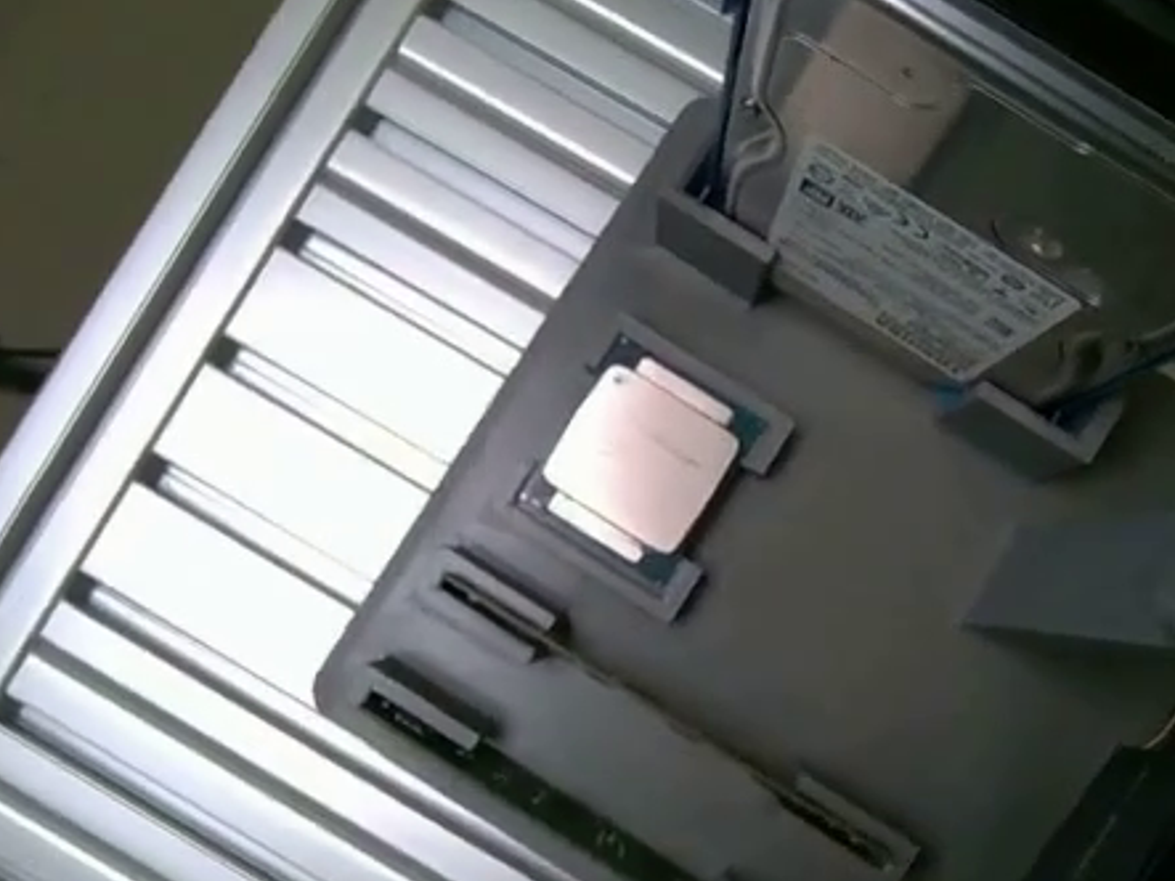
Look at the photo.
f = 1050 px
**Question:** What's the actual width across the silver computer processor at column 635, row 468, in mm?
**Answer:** 43

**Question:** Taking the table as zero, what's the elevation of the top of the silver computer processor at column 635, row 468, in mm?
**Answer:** 23

